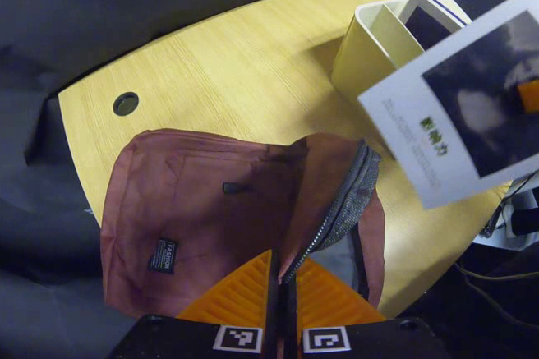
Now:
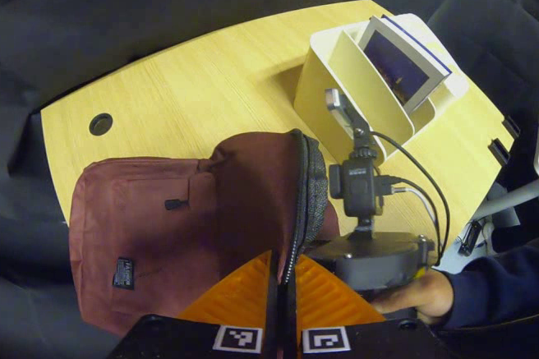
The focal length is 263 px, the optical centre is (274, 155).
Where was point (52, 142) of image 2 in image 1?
[72, 126]
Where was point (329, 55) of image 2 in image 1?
[370, 28]
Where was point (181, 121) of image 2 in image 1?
[215, 98]
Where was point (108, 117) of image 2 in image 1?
[133, 96]
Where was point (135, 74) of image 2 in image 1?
[161, 51]
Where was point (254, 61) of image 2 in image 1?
[286, 35]
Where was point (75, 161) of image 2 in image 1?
[99, 144]
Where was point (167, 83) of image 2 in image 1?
[196, 59]
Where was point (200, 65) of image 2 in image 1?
[229, 40]
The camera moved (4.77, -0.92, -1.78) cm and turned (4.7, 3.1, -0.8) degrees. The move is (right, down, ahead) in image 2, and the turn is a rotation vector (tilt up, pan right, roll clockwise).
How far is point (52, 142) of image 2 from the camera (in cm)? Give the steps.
Same point in image 1: (72, 126)
Lens distortion: too large to triangulate
Depth by eye ≈ 43.3 cm
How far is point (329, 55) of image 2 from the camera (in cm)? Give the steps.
Same point in image 1: (370, 28)
Lens distortion: too large to triangulate
Depth by eye ≈ 45.8 cm
